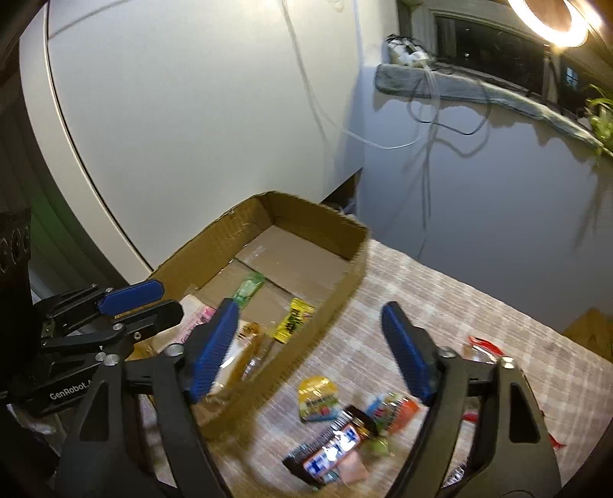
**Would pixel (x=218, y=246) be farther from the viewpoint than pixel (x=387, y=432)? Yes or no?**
Yes.

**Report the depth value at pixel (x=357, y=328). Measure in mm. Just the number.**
227

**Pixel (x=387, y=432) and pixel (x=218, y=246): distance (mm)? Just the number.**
281

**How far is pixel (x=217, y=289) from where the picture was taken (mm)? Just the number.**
279

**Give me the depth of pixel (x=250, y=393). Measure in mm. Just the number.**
151

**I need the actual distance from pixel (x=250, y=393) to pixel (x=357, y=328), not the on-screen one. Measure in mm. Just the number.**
125

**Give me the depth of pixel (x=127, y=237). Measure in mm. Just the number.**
253

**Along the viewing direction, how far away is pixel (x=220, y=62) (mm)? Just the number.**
247

